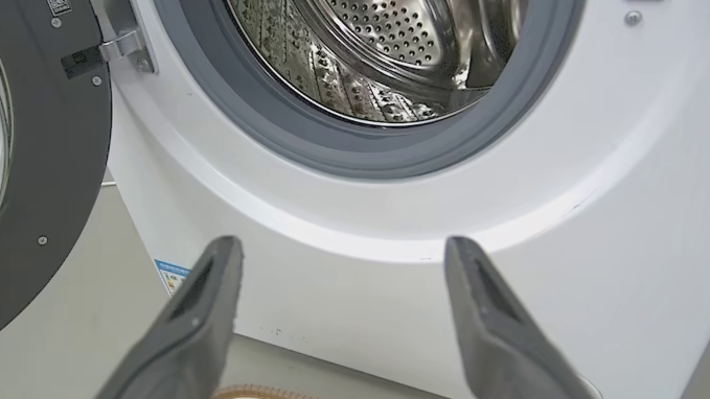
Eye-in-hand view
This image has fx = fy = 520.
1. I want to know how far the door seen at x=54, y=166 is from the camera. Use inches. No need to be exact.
It's 18 in away.
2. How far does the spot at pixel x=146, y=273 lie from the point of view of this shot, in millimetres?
886 mm.
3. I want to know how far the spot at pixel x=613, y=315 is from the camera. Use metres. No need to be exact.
Roughly 0.43 m.
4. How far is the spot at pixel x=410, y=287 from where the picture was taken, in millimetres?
Approximately 507 mm.
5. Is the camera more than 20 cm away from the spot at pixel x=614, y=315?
yes
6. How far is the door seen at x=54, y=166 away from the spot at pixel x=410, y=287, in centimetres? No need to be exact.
Straight line: 35 cm.
